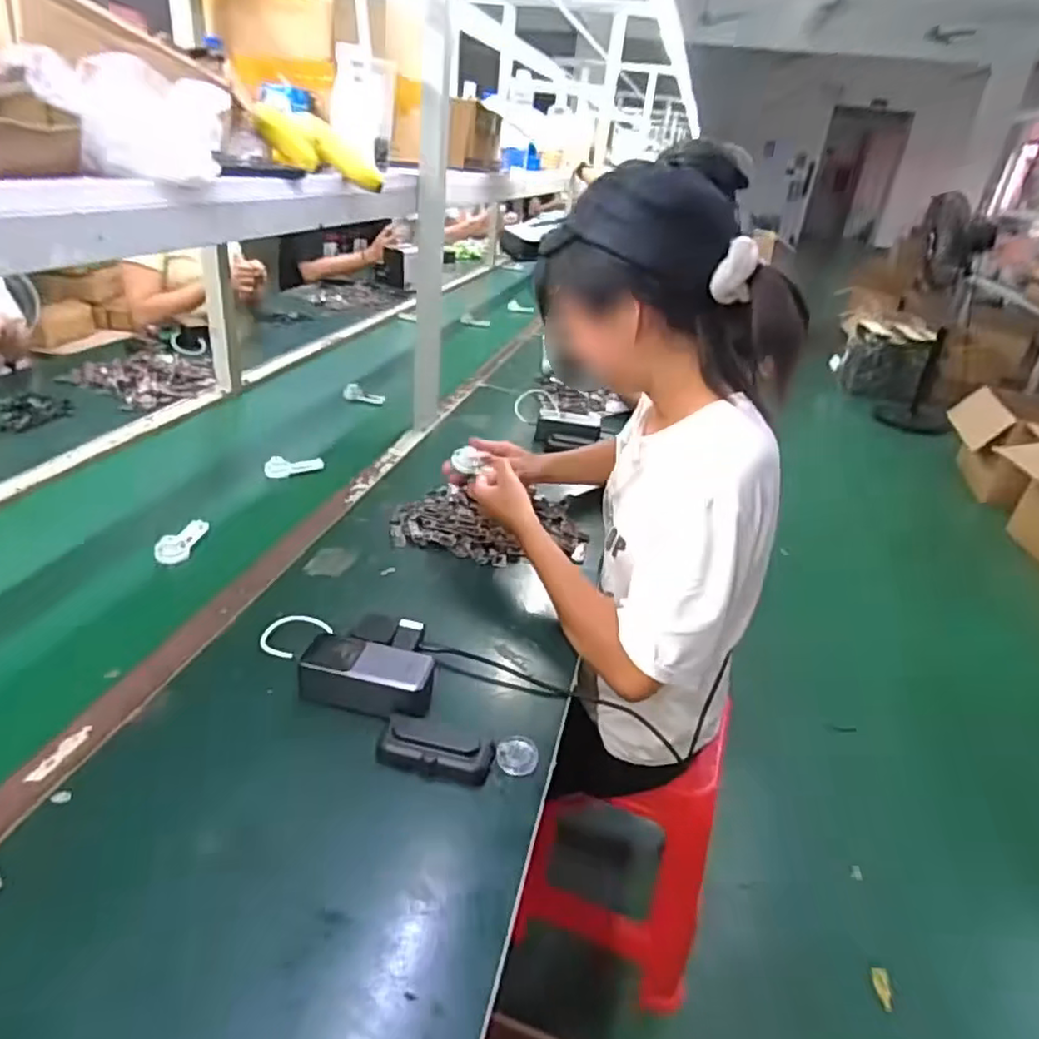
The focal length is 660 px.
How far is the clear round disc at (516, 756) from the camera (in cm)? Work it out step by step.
Endpoints: (494, 756), (538, 756)
Physical span ≈ 4.3 cm
Span in the image = 538 - 494 = 44 px
Depth = focal length · physical span / span in the image = 660 · 4.3 / 44 = 64.5 cm
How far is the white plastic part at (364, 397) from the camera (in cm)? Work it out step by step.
Endpoints: (343, 389), (384, 403)
Physical span ≈ 9.4 cm
Span in the image = √((384 - 343)² + (403 - 389)²) = 43 px
Depth = focal length · physical span / span in the image = 660 · 9.4 / 43 = 144.3 cm
